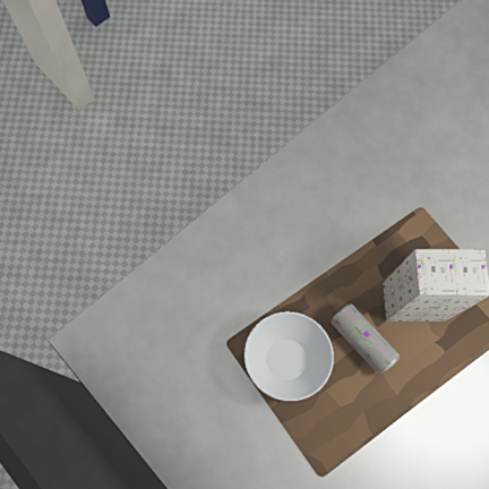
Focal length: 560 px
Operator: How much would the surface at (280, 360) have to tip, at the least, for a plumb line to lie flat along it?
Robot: 90°.
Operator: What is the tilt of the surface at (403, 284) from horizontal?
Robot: 90°.
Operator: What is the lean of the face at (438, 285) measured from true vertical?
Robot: 90°.
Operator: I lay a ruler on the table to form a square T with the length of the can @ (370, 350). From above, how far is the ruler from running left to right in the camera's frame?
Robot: 44°.
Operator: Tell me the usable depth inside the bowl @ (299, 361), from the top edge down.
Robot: 2 in.
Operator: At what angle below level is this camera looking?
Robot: 70°.
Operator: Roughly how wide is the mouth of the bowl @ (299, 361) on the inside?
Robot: 6 in.
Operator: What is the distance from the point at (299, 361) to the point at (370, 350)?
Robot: 5 in.
